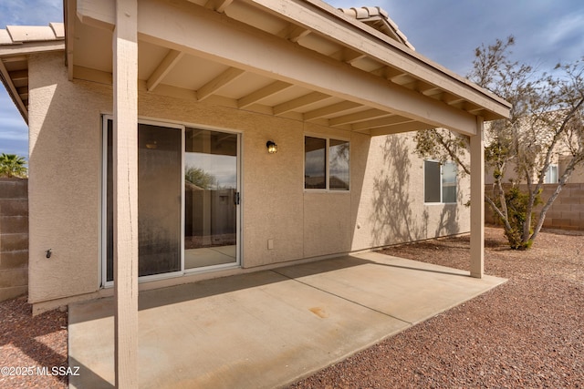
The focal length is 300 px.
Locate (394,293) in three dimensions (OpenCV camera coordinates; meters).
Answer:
(1.60, 1.55, 4.68)

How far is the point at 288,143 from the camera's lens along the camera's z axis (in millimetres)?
6258

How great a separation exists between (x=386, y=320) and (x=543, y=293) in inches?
120

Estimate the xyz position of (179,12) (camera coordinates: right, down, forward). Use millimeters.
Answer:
(-916, -1483, 2441)

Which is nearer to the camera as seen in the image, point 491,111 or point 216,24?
point 216,24

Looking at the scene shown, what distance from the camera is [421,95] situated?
4625mm

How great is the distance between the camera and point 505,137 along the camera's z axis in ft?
25.5

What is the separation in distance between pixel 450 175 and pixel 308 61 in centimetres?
882

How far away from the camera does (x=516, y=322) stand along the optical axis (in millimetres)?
3686

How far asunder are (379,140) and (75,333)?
737cm

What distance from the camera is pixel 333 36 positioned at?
298 cm

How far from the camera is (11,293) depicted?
423cm

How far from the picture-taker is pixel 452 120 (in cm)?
513

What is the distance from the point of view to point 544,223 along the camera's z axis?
12586mm

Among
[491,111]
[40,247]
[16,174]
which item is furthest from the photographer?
[16,174]

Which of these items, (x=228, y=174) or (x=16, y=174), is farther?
(x=16, y=174)

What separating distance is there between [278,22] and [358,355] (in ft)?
10.8

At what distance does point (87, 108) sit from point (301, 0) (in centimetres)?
331

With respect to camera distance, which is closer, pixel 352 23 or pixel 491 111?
pixel 352 23

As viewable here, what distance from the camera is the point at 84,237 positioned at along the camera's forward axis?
13.6 feet

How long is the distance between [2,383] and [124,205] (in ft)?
6.13

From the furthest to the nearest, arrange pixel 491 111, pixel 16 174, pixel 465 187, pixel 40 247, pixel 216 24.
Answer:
pixel 16 174 → pixel 465 187 → pixel 491 111 → pixel 40 247 → pixel 216 24

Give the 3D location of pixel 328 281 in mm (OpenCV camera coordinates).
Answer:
(627, 1524, 5227)
